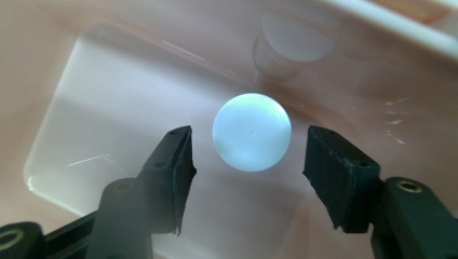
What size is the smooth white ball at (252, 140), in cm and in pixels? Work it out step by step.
Real span: about 4.0 cm
Opposite edges: (252, 93), (252, 171)
Span in the image = 171 - 93 = 78 px
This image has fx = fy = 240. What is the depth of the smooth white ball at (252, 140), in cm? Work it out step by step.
Distance = focal length * real span / span in the image = 240 * 4.0 / 78 = 12.3 cm
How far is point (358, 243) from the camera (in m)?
0.175
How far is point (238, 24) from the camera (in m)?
0.166
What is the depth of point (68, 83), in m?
0.175
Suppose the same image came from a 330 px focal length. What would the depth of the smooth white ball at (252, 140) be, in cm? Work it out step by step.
Distance = focal length * real span / span in the image = 330 * 4.0 / 78 = 16.9 cm
